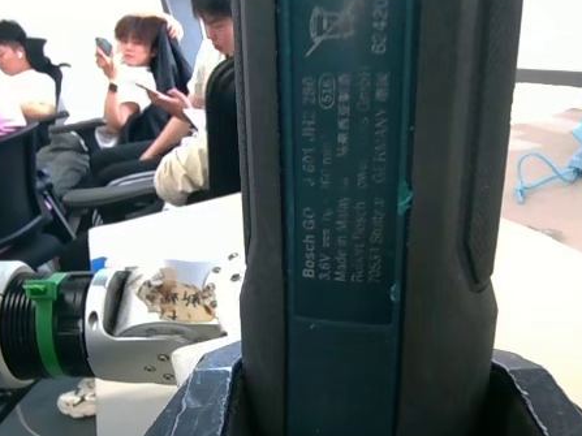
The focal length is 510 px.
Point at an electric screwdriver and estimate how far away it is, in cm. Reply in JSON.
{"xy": [376, 91], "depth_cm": 5.6}
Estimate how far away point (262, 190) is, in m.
0.063
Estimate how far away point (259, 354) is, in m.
0.070
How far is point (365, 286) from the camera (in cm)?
6.1
